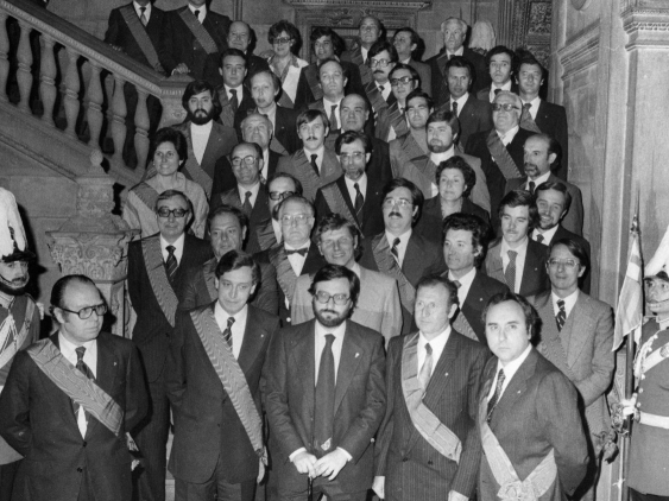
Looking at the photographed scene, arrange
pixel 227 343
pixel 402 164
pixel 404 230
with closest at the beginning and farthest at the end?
1. pixel 227 343
2. pixel 404 230
3. pixel 402 164

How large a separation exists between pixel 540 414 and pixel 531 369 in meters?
0.21

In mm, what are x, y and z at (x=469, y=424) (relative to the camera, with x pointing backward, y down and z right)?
(-4817, 871, 678)

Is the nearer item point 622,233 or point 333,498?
point 333,498

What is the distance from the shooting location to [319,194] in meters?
6.85

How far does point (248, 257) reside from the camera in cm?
522

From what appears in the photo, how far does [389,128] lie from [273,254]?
239cm

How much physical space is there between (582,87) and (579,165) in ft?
1.93

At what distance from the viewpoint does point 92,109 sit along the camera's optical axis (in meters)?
8.14

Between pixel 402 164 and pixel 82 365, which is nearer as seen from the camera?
pixel 82 365

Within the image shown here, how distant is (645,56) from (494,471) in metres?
3.02

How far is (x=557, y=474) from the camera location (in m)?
4.40

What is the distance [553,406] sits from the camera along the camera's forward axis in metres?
4.32

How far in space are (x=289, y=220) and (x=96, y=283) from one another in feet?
4.41

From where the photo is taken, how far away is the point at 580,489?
5646 millimetres

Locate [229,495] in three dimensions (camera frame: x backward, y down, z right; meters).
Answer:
(-5.29, 1.35, -0.57)

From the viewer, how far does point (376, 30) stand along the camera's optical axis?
9.31 m

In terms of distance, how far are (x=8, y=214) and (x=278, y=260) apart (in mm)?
1661

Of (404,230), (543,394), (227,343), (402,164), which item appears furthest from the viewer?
(402,164)

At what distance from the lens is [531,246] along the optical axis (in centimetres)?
597

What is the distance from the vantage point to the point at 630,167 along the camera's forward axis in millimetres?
6101

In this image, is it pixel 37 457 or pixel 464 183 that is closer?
pixel 37 457

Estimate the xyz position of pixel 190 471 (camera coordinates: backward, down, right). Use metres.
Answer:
(-5.18, 1.19, -0.77)
